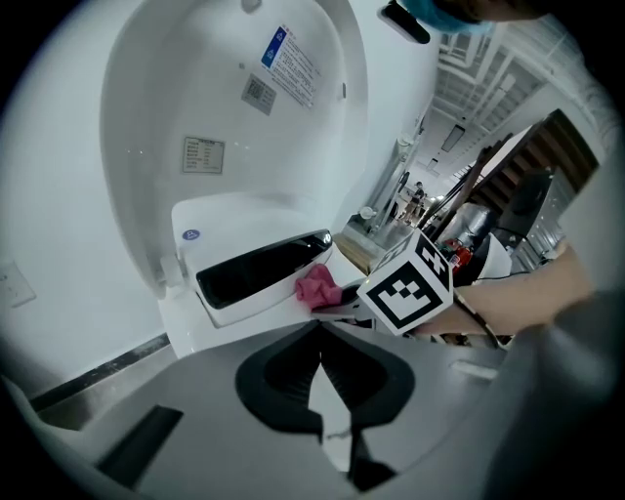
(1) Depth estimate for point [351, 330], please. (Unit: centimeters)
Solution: Roughly 9.2 centimeters.
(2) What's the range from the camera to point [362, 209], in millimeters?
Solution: Estimated at 1462 millimeters.
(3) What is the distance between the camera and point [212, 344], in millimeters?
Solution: 115 millimeters, roughly.
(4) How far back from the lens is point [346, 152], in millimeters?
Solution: Point [346, 152] sits about 338 millimeters away.
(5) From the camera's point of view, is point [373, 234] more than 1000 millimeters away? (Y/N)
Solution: Y
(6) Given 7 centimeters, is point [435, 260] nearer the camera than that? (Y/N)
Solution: N
